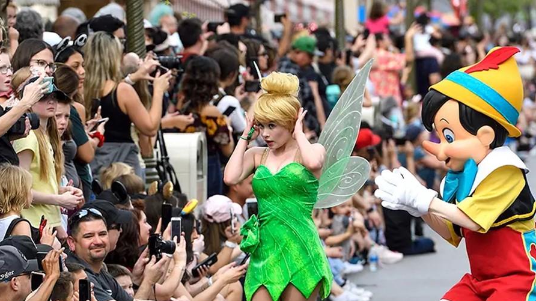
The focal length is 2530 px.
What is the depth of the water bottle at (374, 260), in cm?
2831.6
